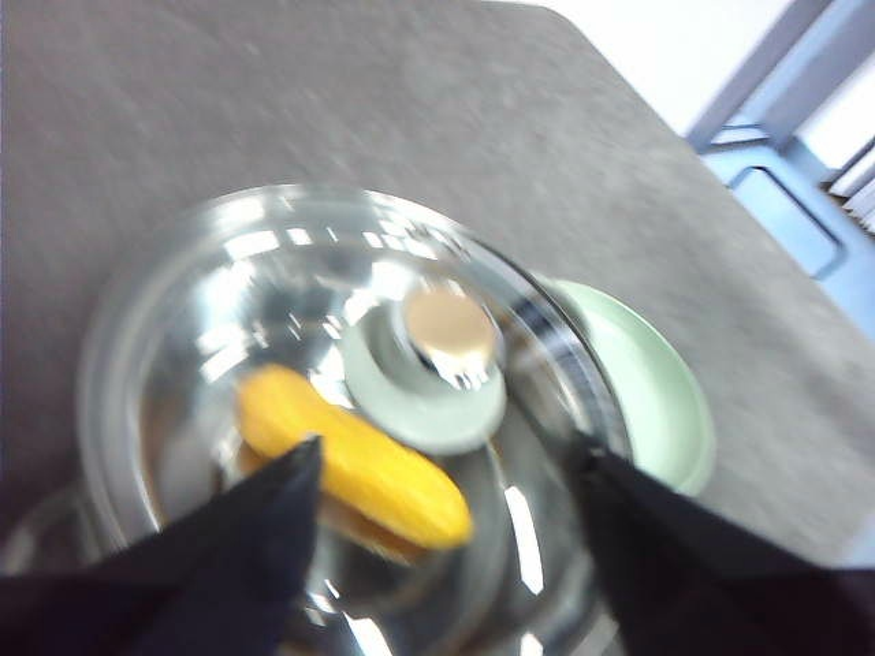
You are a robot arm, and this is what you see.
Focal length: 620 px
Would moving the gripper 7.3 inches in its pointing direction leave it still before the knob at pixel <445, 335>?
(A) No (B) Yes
(A)
